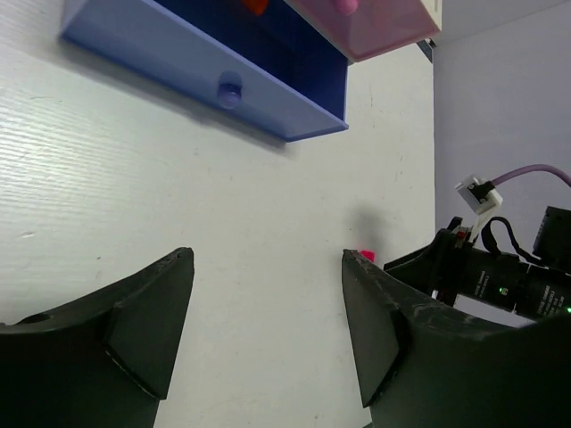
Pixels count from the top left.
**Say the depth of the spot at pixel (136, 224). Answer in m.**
Around 0.254 m.

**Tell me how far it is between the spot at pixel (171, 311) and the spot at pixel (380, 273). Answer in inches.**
Straight line: 2.8 in.

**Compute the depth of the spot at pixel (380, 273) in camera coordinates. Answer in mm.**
Approximately 111 mm.

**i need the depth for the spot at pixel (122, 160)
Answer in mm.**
Depth: 248 mm.

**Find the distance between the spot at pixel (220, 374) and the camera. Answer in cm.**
The camera is 30.3 cm from the spot at pixel (220, 374).

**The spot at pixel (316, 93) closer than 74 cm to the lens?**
Yes

